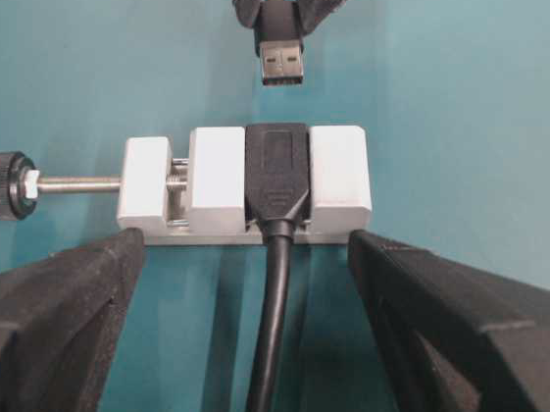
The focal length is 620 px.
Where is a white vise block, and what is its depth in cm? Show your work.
Pixel: (139, 192)
Endpoints: (120, 184), (165, 187)
Size in pixels = √((165 − 120)² + (187 − 184)²) = 45 px
Actual size ≈ 1.2 cm
Depth = focal length × actual size / size in pixels = 620 × 1.2 / 45 = 16.5 cm
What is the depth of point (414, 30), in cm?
18.3
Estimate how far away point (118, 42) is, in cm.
19.7
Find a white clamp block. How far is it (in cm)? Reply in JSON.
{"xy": [215, 190], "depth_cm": 15.4}
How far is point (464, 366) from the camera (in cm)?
8.7
